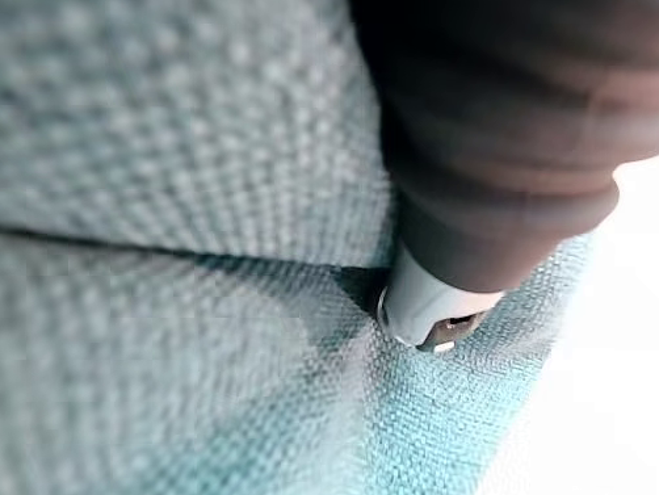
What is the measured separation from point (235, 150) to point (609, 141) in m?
0.05

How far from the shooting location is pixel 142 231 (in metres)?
0.07

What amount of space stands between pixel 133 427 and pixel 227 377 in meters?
0.02

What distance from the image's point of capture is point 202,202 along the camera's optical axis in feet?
0.23

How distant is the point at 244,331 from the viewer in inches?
3.51

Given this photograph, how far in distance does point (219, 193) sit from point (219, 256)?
0.78 inches

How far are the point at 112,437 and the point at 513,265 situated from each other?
0.07m

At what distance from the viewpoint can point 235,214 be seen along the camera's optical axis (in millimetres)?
72

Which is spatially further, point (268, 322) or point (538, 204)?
point (268, 322)

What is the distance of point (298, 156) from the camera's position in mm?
71

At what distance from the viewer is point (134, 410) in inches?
2.81

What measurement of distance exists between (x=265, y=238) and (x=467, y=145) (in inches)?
1.60

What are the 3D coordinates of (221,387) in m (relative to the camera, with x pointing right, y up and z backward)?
(-0.023, -0.030, -0.086)

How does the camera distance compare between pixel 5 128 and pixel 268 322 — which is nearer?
pixel 5 128

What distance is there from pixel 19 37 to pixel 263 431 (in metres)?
0.08

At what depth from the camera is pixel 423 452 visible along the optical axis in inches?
3.86

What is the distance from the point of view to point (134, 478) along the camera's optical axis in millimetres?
73

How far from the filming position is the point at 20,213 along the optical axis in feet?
0.19

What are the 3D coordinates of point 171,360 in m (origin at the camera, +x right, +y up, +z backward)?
(-0.029, -0.021, -0.075)

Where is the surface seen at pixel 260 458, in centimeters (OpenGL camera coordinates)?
(-1.6, -4.9, -9.2)

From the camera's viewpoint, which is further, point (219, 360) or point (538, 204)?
point (219, 360)
